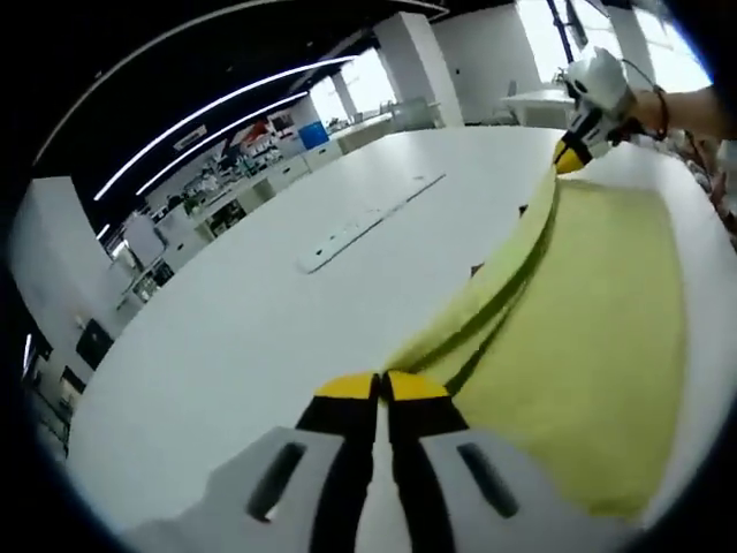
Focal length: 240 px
Operator: Distance of the surface at column 191, row 372 from the lens? [inches]
Robot: 8.8 inches
Operator: I want to know how far the surface at column 426, row 296 is from the camera. [inches]
Robot: 8.1 inches
Operator: Tell me the distance from the viewpoint to the surface at column 295, row 269. [inches]
Robot: 12.8 inches
Operator: how far away is the surface at column 274, row 251 from the camera in this shot
[inches]
Robot: 15.9 inches
Operator: Let me know the depth of the surface at column 401, row 65. [inches]
Robot: 119.6 inches
